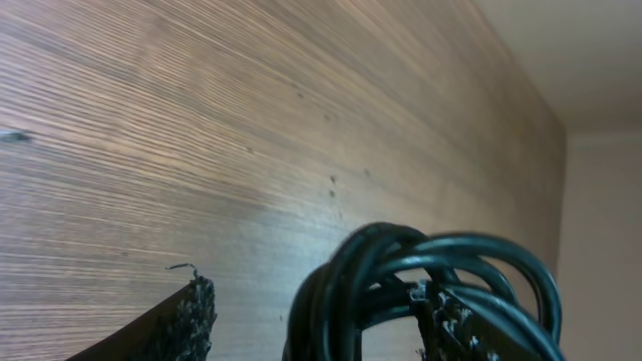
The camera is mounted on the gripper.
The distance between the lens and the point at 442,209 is 0.440 m.
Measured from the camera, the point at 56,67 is 0.178 m away.
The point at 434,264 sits 0.103 m from the camera.
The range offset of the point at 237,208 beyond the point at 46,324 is 0.072 m.
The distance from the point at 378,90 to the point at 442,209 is 0.190 m.
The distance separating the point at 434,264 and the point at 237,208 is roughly 0.175 m.
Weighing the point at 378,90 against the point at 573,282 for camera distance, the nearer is the point at 378,90.
